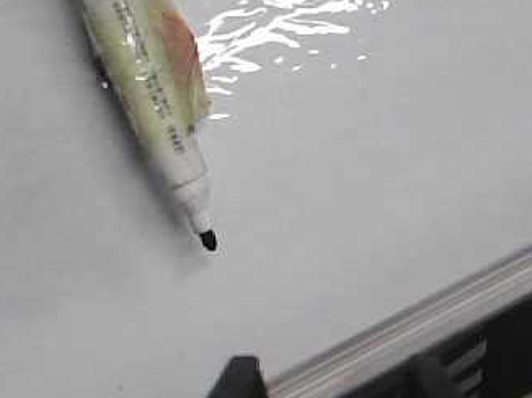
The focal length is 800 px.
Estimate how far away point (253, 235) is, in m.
0.278
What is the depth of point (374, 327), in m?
0.303
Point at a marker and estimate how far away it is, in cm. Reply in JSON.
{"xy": [144, 46], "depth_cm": 23.3}
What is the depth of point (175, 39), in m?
0.243
